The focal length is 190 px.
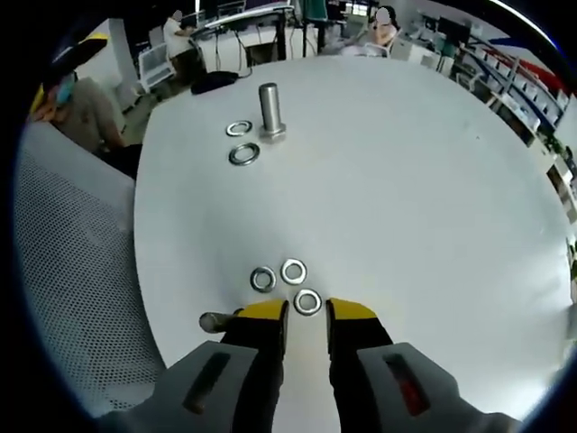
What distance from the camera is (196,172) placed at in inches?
7.31

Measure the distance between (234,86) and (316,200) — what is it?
330 mm

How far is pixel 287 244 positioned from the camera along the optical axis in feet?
0.474

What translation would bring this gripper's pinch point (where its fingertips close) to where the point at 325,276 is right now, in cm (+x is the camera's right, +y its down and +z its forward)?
(0.6, -1.1, 0.4)

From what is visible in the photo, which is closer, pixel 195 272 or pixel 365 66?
pixel 195 272

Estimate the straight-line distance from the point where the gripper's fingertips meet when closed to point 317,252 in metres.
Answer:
0.031

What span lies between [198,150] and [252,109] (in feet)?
0.340

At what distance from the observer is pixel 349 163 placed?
0.186 metres

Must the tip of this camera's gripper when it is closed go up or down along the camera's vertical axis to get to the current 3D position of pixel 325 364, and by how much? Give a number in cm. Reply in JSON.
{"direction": "down", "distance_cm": 4.6}

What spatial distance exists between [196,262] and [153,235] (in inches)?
2.59

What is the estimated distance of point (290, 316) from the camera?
118 millimetres

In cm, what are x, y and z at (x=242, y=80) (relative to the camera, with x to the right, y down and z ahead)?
(-12.9, -29.4, 32.7)

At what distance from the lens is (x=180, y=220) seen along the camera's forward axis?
0.513 feet

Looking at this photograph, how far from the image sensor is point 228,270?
0.440 feet

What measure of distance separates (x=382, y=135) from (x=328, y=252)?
170 millimetres

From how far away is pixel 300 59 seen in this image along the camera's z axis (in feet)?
1.332

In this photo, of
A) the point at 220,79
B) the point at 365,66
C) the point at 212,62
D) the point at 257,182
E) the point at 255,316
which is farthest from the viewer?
the point at 212,62

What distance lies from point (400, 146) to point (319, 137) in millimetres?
103

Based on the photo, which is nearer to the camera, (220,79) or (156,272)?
(156,272)

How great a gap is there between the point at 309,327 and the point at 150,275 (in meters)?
0.147

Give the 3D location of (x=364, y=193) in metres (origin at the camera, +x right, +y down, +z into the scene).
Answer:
(0.058, -0.020, 0.167)

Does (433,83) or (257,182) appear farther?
(433,83)

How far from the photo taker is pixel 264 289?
0.415 ft

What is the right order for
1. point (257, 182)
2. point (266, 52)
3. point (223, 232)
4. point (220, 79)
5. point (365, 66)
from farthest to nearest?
1. point (266, 52)
2. point (365, 66)
3. point (220, 79)
4. point (257, 182)
5. point (223, 232)

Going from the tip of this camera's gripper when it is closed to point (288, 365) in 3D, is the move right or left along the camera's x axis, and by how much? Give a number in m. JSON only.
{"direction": "left", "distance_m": 0.020}

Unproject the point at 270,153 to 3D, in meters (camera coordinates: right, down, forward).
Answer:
(-0.032, -0.066, 0.195)

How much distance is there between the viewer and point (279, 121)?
18.8 centimetres
